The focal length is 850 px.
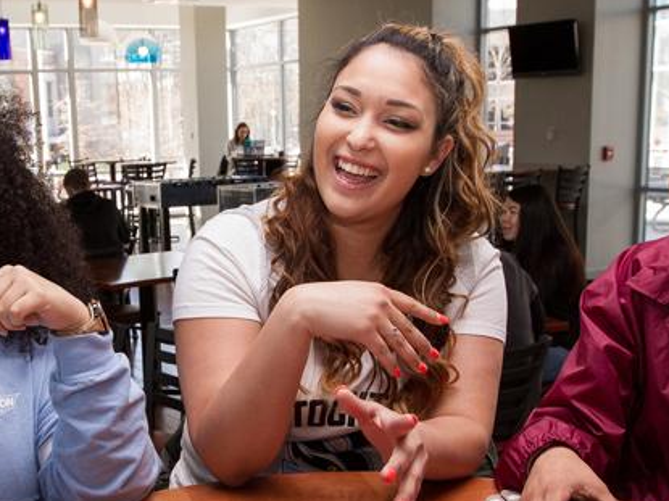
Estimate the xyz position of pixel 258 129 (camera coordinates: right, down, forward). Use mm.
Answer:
(-1374, -2181, 15306)

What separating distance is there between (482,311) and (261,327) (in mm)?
445

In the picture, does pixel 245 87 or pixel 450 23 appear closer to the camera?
pixel 450 23

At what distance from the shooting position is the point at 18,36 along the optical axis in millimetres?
14184

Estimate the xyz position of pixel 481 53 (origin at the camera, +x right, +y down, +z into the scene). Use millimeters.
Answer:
(1673, -2288, 10262)

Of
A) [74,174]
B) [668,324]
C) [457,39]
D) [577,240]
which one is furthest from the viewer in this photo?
[577,240]

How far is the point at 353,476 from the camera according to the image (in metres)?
1.48

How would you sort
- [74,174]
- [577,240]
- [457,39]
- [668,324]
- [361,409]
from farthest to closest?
[577,240], [74,174], [457,39], [668,324], [361,409]

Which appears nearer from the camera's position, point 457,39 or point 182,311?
point 182,311

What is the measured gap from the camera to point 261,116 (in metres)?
15.2

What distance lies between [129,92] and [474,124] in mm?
14508

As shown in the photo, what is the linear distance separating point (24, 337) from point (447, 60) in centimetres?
101

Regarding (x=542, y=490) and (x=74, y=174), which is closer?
(x=542, y=490)

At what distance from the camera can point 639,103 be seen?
29.8 ft

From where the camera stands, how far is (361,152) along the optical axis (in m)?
1.69

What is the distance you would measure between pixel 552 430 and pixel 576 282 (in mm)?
2321

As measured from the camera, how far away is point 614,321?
1640 mm

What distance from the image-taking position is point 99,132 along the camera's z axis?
15380 mm

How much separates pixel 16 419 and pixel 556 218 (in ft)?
9.21

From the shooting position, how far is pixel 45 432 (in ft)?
4.82

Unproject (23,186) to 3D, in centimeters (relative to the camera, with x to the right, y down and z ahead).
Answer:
(-60, -13, 158)

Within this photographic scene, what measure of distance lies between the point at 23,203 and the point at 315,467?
0.78 meters

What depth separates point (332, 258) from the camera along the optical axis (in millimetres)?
1816
